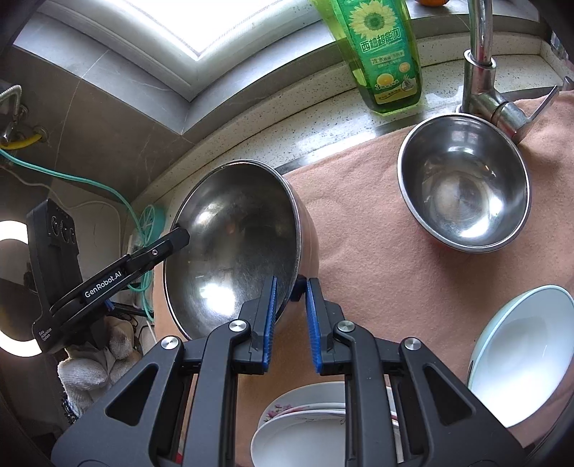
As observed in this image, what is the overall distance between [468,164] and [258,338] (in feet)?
0.630

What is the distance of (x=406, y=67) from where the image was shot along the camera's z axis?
0.164 metres

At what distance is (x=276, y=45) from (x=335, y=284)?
0.366 m

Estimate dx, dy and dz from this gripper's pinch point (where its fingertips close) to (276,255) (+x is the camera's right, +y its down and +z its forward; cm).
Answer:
(-1.0, -1.8, 2.7)

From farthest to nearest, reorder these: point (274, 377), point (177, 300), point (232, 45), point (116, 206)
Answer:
point (116, 206) → point (232, 45) → point (274, 377) → point (177, 300)

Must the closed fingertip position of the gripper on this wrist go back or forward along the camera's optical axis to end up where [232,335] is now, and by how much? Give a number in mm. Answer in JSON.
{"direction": "back", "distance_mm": 59}

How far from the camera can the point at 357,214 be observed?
0.198 m

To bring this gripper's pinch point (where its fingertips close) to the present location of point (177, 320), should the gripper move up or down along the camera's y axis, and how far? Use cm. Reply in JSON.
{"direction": "down", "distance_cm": 3.3}

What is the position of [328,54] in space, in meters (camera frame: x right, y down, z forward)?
(0.053, -0.237, 0.227)

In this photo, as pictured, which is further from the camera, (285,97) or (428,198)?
(285,97)

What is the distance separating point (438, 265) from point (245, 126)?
0.332 metres

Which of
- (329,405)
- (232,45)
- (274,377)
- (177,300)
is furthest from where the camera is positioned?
(232,45)

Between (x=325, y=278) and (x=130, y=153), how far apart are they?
1.374 feet

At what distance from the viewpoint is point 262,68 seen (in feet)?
0.874

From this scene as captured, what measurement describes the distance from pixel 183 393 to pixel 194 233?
0.483 ft

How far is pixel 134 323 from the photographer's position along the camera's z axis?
0.428 metres

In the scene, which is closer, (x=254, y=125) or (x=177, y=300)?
(x=177, y=300)

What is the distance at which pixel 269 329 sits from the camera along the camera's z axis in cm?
7.9

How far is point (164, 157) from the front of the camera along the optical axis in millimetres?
374

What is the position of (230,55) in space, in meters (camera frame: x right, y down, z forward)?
(-0.103, -0.308, 0.292)

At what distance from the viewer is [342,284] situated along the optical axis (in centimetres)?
18.8

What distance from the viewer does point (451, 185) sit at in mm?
140

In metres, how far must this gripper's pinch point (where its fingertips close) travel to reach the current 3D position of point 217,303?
0.075

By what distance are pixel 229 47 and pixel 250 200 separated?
0.321 m

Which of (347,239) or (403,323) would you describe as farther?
(347,239)

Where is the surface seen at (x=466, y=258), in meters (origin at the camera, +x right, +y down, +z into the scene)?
(0.144, 0.024, 0.137)

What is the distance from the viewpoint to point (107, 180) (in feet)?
1.228
